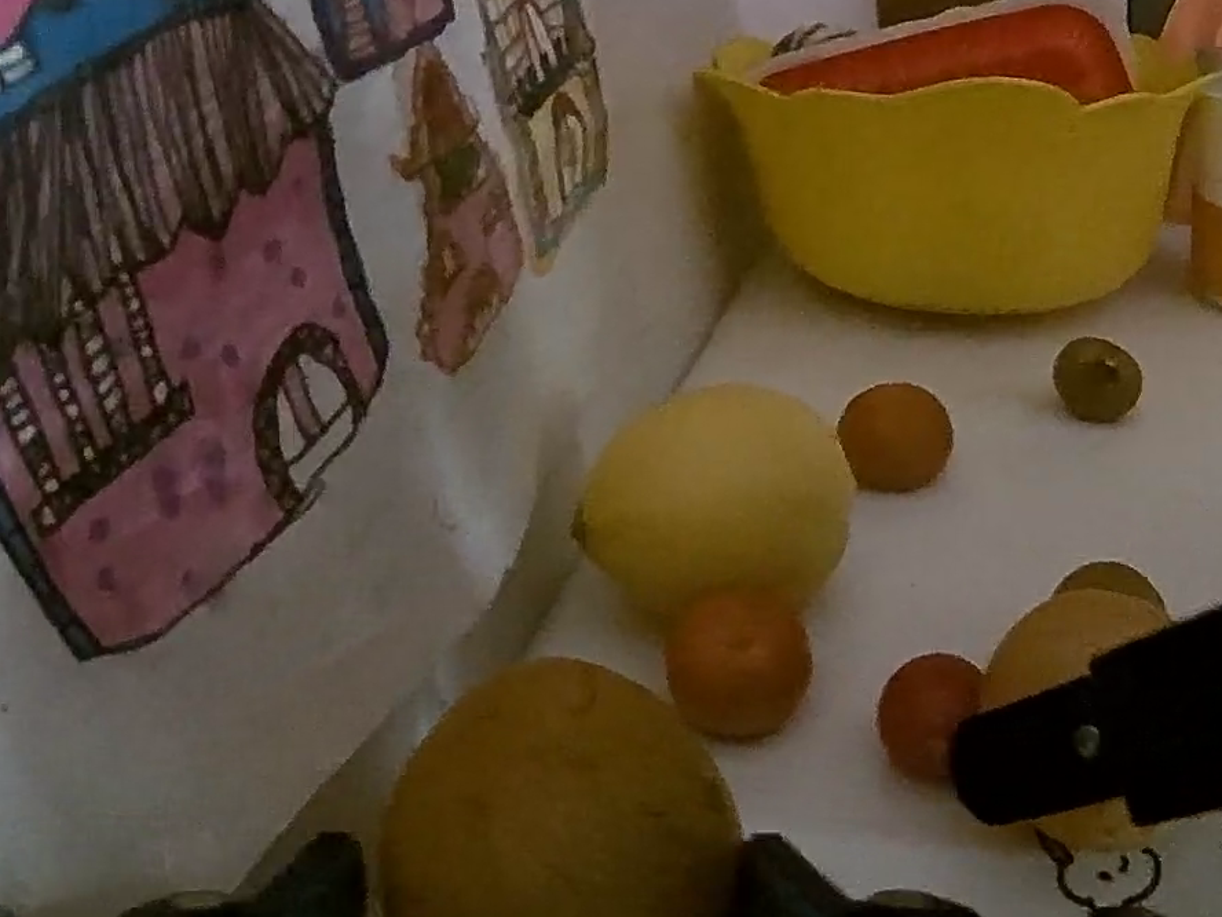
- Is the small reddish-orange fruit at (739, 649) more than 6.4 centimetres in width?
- no
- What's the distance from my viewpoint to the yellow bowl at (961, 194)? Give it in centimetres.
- 30.5 centimetres
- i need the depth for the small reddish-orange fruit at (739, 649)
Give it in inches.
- 7.9 inches
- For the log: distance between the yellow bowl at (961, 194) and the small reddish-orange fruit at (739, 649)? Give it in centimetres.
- 20.8 centimetres
